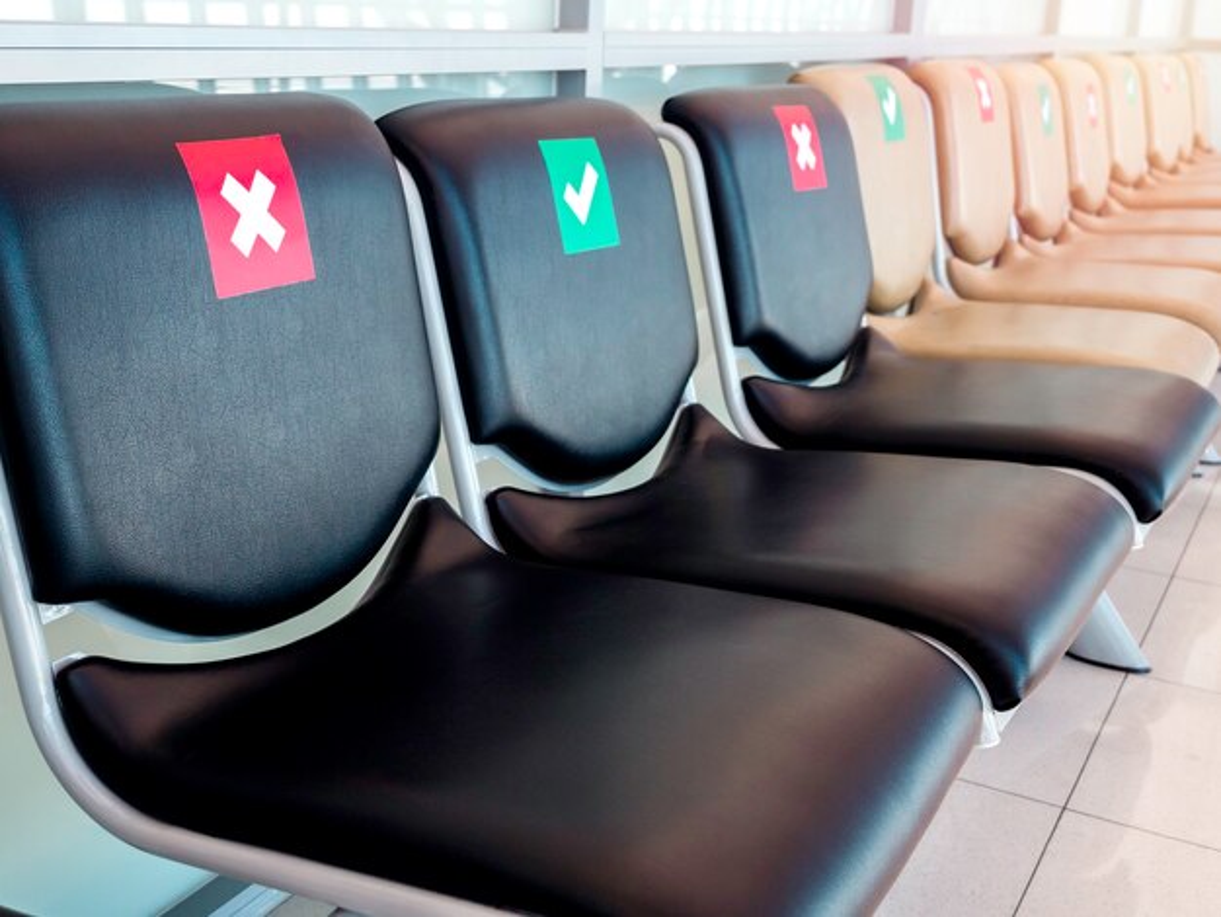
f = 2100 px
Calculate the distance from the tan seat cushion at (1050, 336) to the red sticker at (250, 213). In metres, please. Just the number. 1.27
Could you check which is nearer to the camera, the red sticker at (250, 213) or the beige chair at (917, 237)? red sticker
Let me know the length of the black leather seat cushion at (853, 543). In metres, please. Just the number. 0.54
